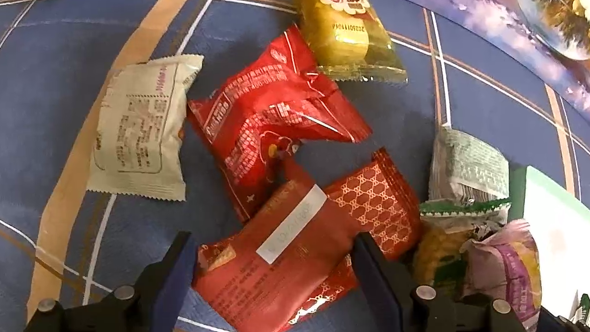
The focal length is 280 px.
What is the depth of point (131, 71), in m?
0.152
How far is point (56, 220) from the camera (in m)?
0.134
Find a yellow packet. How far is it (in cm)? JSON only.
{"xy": [343, 30], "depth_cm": 14.8}
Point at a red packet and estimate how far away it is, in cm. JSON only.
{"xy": [279, 102], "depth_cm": 11.5}
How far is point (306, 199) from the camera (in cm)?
11.7
